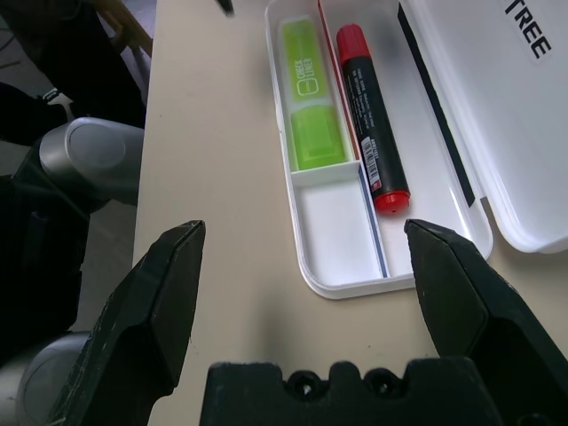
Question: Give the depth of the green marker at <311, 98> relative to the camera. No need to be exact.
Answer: 19 cm.

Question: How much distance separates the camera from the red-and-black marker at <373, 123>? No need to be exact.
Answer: 18 cm.

